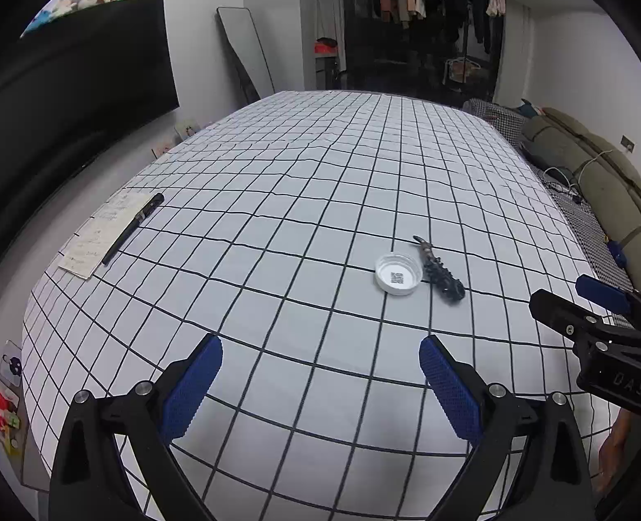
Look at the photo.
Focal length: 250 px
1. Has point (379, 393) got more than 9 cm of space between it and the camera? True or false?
true
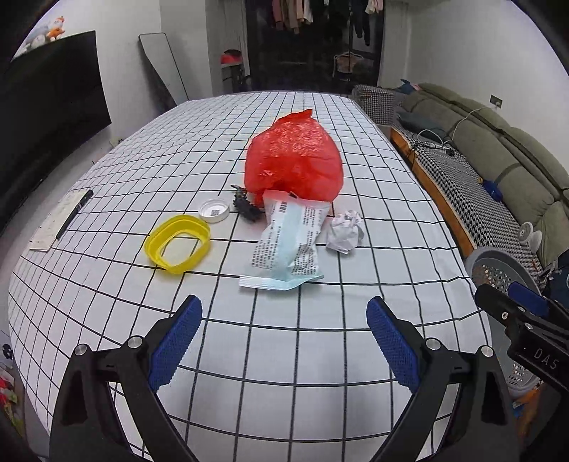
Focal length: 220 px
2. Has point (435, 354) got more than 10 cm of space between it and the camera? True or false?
false
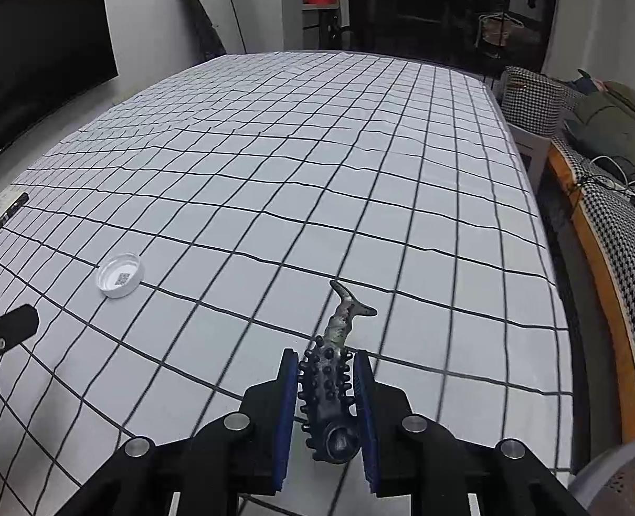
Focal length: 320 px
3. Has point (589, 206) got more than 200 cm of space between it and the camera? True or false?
false
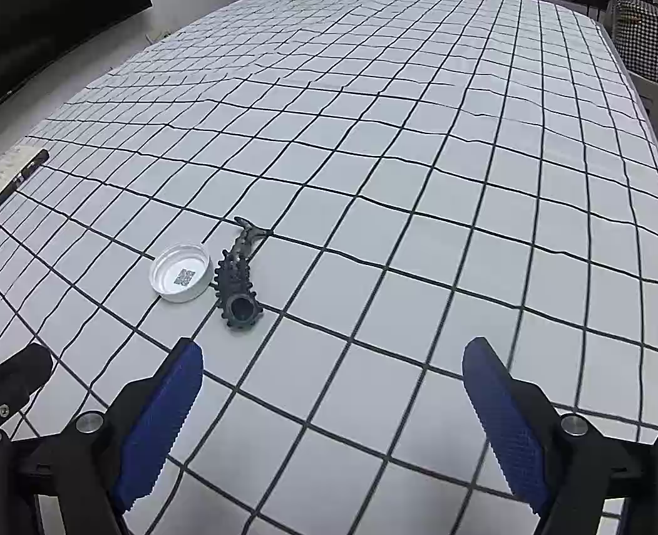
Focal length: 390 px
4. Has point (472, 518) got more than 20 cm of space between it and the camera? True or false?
false
